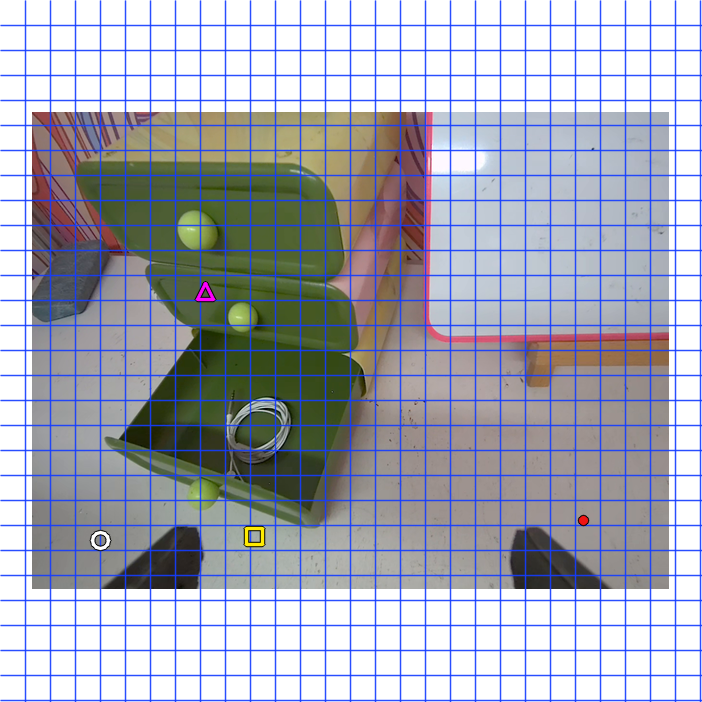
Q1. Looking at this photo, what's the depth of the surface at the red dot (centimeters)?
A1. 25.0

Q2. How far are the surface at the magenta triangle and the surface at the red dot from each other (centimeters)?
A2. 36.0

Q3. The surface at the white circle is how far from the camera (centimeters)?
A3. 29.8

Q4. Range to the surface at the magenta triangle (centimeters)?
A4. 28.6

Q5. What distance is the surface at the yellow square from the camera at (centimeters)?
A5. 28.1

